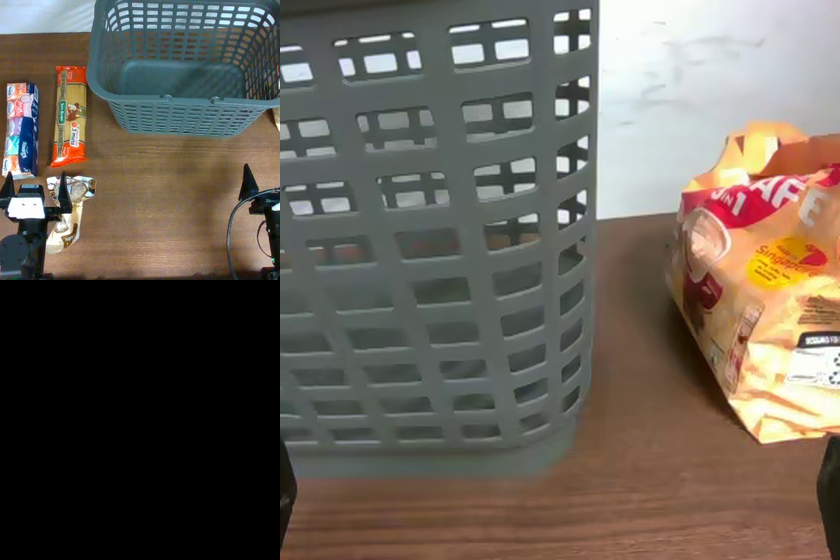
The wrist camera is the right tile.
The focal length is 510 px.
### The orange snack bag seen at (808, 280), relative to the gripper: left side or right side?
Right

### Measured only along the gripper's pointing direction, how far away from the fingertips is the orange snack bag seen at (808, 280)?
17.5 cm

